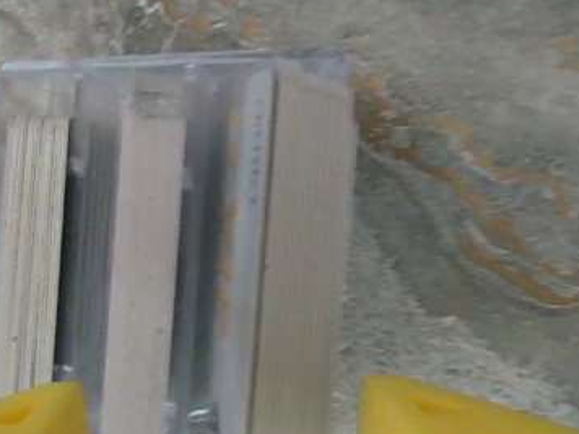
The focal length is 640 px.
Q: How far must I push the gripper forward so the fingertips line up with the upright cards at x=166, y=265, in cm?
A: 3.4
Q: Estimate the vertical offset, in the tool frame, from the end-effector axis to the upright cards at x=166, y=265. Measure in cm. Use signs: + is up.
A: 0.2
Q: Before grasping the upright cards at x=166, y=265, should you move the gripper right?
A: No.
